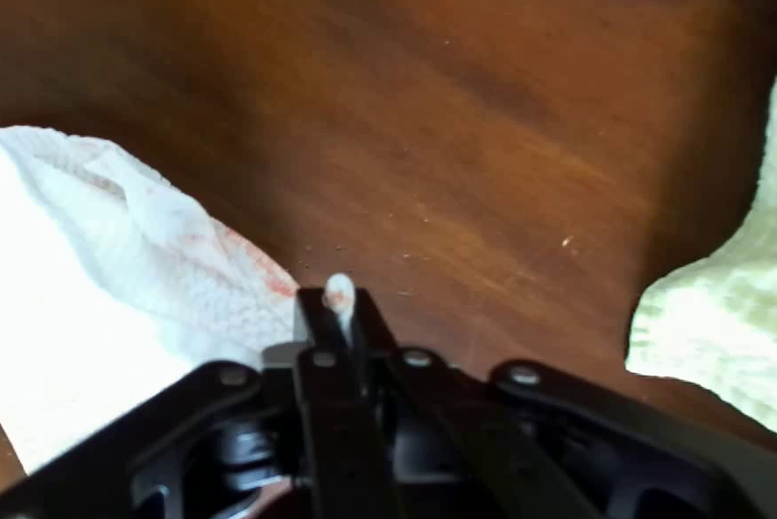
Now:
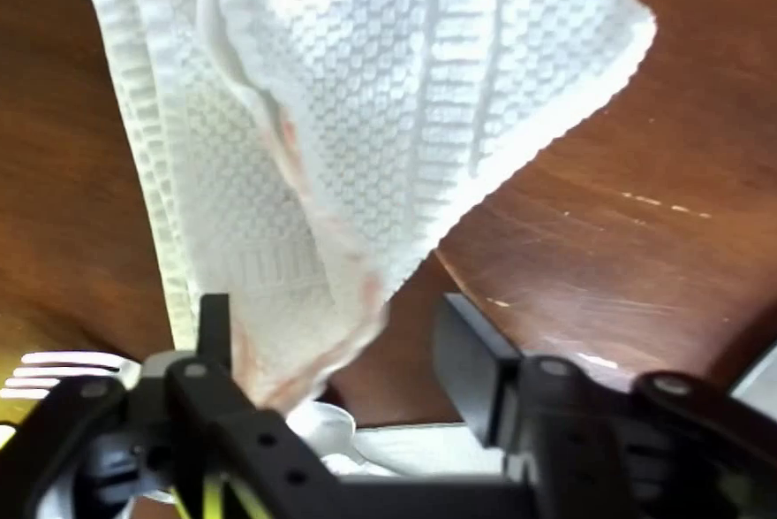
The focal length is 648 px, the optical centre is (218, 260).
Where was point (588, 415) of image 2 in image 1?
on the gripper
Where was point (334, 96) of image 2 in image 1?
hidden
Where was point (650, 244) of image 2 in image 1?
out of view
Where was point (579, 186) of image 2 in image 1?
hidden
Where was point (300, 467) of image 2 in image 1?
on the gripper
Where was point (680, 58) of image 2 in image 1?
hidden
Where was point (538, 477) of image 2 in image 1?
on the gripper
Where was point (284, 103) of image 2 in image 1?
hidden
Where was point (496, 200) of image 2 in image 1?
hidden
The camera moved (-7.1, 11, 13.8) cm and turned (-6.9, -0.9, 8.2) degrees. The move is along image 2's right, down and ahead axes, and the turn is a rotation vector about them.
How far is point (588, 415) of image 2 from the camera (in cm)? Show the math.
Match in image 1: it moves with the camera, so can't triangulate
Depth: about 10.2 cm
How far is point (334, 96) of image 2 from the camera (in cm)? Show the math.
Match in image 1: hidden, so can't triangulate
Depth: about 17.6 cm
